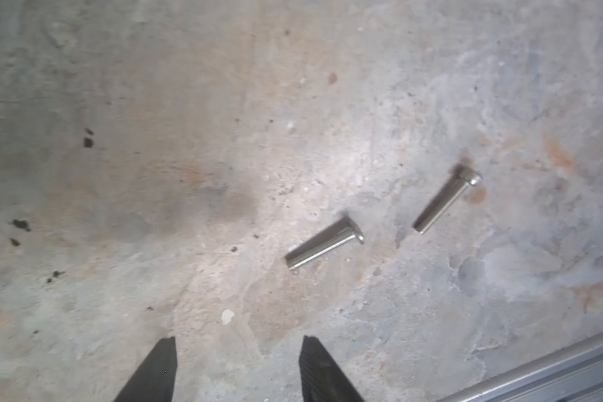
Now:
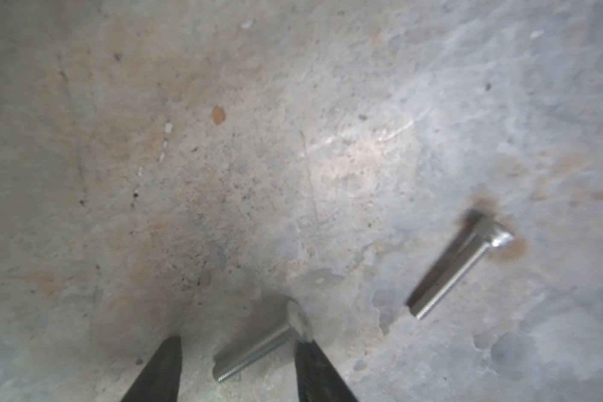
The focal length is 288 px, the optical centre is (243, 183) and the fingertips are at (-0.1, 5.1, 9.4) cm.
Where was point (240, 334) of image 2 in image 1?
[308, 235]
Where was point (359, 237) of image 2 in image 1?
[394, 172]
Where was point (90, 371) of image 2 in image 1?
[197, 253]
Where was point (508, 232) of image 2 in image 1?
[479, 176]
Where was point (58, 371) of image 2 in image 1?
[174, 250]
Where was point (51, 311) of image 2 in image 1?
[188, 199]
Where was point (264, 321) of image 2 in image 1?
[325, 226]
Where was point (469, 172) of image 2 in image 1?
[460, 139]
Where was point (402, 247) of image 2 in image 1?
[417, 183]
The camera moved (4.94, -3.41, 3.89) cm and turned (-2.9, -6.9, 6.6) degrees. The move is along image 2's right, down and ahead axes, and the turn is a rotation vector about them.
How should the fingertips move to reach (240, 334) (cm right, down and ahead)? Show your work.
In image 1: (308, 235)
Lens distortion: small
With the camera's turn undone = (308, 235) rotated by (2.9, 6.9, -6.6) degrees = (350, 212)
Parallax in y = 212 - 334 = -122 px
Pixels from centre = 212 - 183 = 29 px
Depth = (focal length * move down - pixels from centre * move ahead) / parallax = (288 * (-3.41) - 29 * 3.89) / (-122) = (-982.08 - 112.81) / (-122) = -1094.89 / (-122) = 9.0 cm
Right of the camera ~ -0.1 cm
Down from the camera ~ 4.4 cm
Offset = (right, down, depth) - fingertips = (-0.1, 4.4, 9.0) - (-0.1, 5.1, 9.4) = (0.0, -0.7, -0.4) cm
Would the fingertips close on that exact spot? yes
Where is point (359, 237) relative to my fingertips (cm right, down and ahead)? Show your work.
In image 1: (394, 172)
Lens distortion: small
With the camera's turn undone = (394, 172) rotated by (2.9, 6.9, -6.6) degrees = (439, 135)
Parallax in y = 135 - 237 = -102 px
Pixels from centre = 135 - 183 = -48 px
Depth = (focal length * move down - pixels from centre * move ahead) / parallax = (288 * (-3.41) - (-48) * 3.89) / (-102) = (-982.08 - (-186.72)) / (-102) = -795.36 / (-102) = 7.8 cm
Right of the camera = (x - centre x) * depth / focal length = (359 - 243) * 7.8 / 288 = 3.1 cm
Down from the camera = (y - centre y) * depth / focal length = (237 - 183) * 7.8 / 288 = 1.5 cm
Offset = (right, down, depth) - fingertips = (3.1, 1.5, 7.8) - (-0.1, 5.1, 9.4) = (3.2, -3.6, -1.6) cm
Would the fingertips close on that exact spot? no
